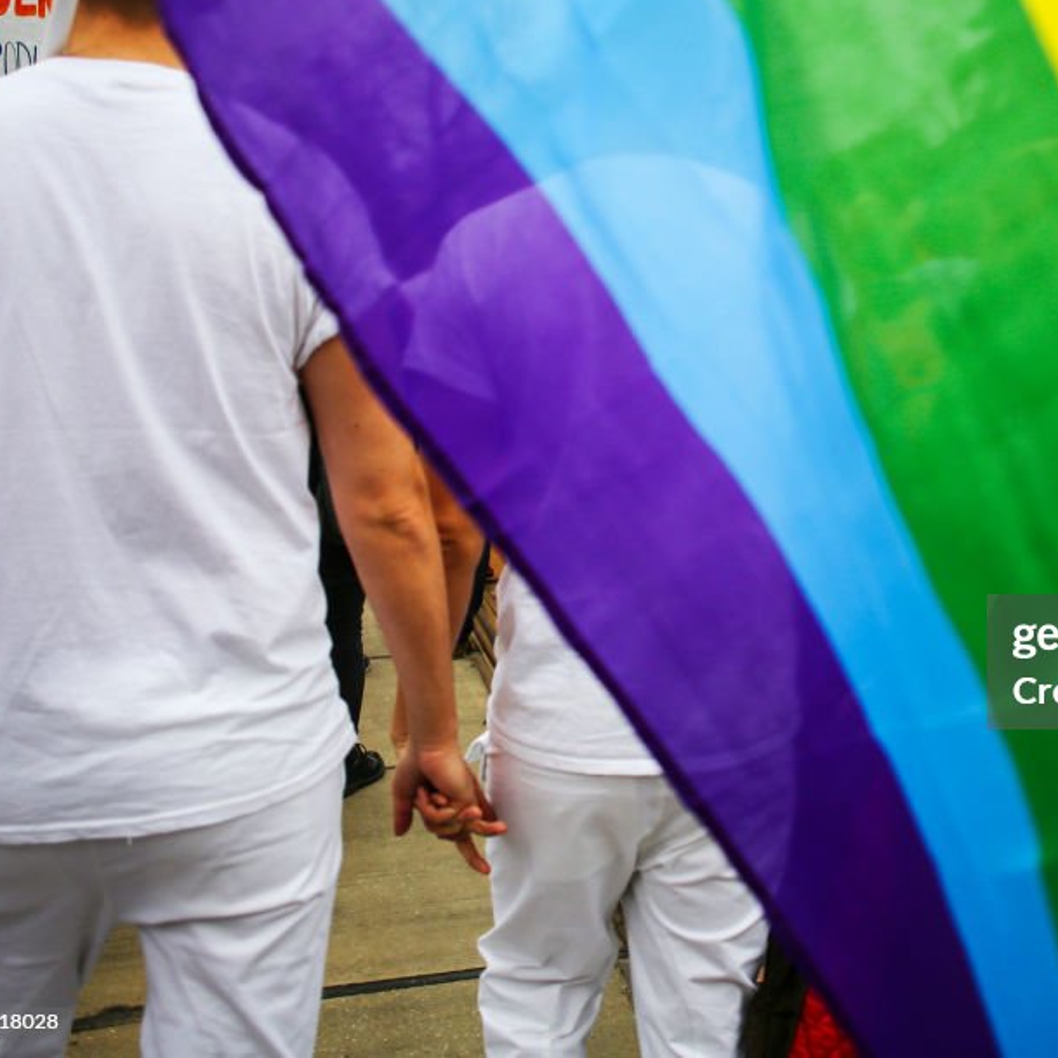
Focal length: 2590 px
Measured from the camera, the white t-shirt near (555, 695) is 2.55 m away.
